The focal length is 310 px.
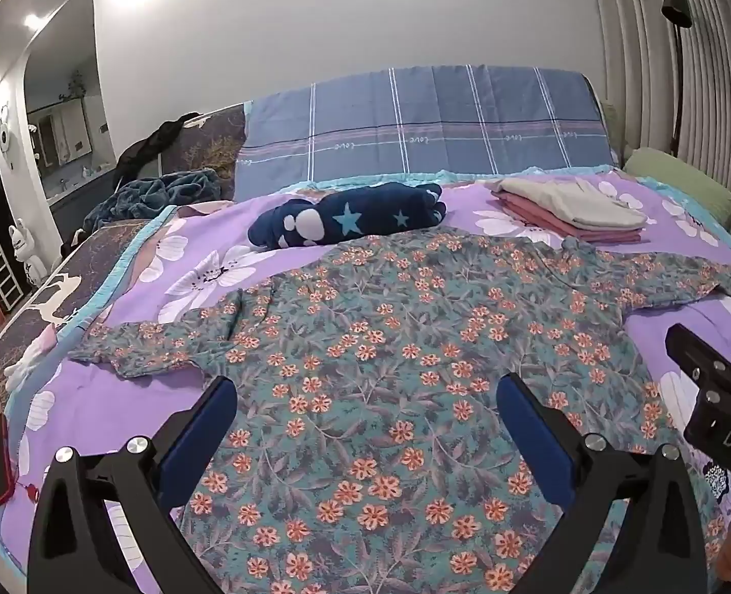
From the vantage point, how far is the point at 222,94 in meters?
1.09

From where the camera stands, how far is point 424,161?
0.93 meters

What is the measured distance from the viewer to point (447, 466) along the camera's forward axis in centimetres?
19.5

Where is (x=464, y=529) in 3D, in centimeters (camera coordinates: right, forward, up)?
(6.3, 15.4, -15.0)

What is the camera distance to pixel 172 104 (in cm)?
111.2

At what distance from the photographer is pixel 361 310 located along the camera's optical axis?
1.166 feet

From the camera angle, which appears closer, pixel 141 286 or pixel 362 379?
pixel 362 379

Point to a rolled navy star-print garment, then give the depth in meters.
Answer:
(347, 215), 0.515 meters

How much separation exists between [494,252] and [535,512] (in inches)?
12.93

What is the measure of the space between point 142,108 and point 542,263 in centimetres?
186.7

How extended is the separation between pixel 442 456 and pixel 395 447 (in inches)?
1.42

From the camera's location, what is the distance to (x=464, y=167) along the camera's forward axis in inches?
36.65

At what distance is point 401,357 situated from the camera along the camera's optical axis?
0.29m

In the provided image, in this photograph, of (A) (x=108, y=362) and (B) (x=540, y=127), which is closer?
(A) (x=108, y=362)

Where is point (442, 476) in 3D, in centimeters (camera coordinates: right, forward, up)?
(5.3, 18.9, -12.5)

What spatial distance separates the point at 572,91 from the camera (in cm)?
85.6

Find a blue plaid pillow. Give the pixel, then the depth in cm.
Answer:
[413, 126], 94.1 cm

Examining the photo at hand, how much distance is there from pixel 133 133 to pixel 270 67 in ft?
2.92

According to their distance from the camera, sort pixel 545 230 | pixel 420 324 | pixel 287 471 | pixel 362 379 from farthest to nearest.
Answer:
pixel 545 230 → pixel 420 324 → pixel 362 379 → pixel 287 471

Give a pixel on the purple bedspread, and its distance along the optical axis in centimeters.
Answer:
(179, 263), 60.5 centimeters
